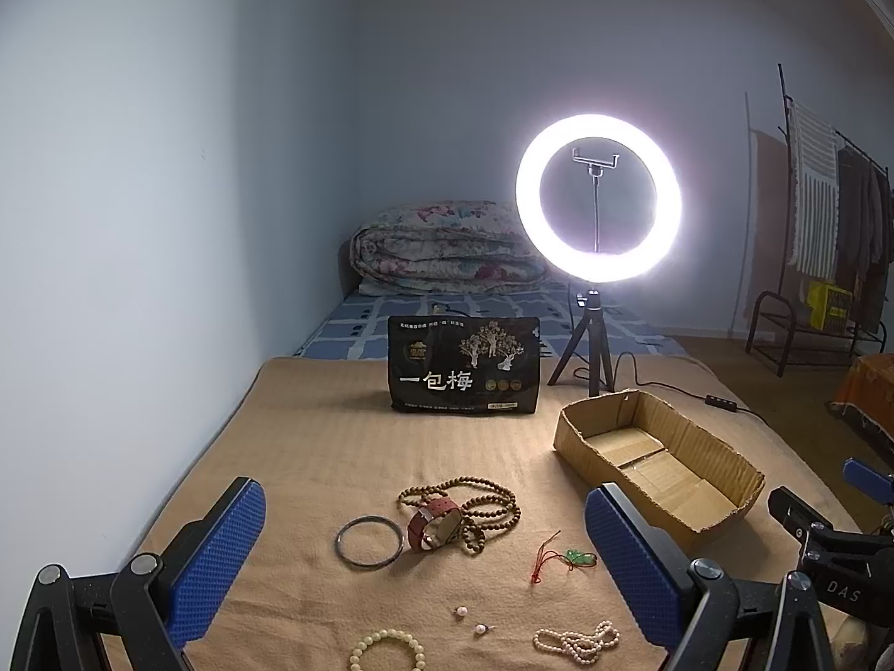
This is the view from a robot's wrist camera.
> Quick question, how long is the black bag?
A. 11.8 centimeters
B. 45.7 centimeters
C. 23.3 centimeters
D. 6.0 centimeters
C
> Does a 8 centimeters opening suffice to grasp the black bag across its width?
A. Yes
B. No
B
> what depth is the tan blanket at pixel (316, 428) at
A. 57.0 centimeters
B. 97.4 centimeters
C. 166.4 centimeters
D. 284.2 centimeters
A
